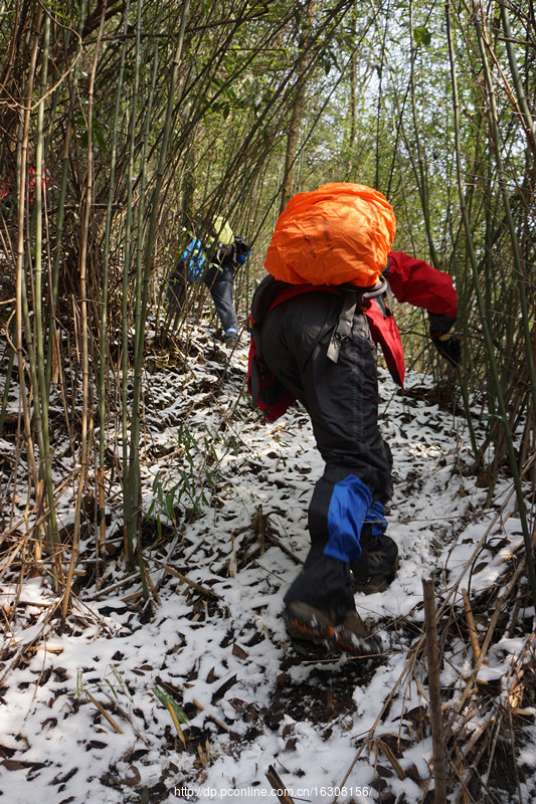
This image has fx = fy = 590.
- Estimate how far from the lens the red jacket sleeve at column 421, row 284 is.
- 198.6 centimeters
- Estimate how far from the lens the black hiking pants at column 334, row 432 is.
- 174.4 centimeters
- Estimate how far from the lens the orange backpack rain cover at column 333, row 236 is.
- 166.3 centimeters
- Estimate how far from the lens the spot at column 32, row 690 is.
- 159.0 centimeters
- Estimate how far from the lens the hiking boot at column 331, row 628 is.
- 155.9 centimeters
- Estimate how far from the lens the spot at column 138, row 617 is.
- 189.2 centimeters
